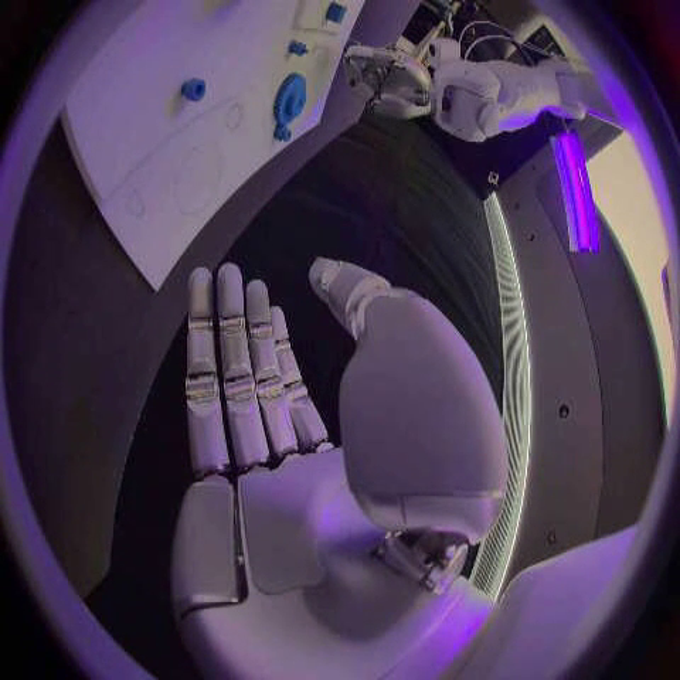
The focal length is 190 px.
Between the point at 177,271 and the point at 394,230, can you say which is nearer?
the point at 177,271

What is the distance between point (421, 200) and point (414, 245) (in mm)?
410

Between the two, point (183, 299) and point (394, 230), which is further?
point (394, 230)

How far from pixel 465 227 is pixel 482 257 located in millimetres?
294

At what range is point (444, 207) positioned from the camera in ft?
4.159

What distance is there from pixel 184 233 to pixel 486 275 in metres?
2.033

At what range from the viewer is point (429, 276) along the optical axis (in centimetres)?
101.4

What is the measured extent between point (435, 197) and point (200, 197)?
1.643 m

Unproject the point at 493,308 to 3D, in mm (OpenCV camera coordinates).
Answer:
(1422, -228, 1353)

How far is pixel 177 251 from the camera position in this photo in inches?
6.33

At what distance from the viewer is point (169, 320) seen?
0.205 meters

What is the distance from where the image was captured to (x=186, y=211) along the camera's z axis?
0.477 ft

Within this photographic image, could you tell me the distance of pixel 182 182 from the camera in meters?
0.119

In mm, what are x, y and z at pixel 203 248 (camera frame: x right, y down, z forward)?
(-182, -102, 219)

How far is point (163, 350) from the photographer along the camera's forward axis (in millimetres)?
211

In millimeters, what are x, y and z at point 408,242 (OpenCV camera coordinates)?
(420, -439, 985)

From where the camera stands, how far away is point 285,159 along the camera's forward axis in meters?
0.299

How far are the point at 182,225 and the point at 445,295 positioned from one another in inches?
48.69

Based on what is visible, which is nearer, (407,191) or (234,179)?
(234,179)

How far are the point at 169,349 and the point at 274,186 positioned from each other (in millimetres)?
302

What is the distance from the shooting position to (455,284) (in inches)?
44.05
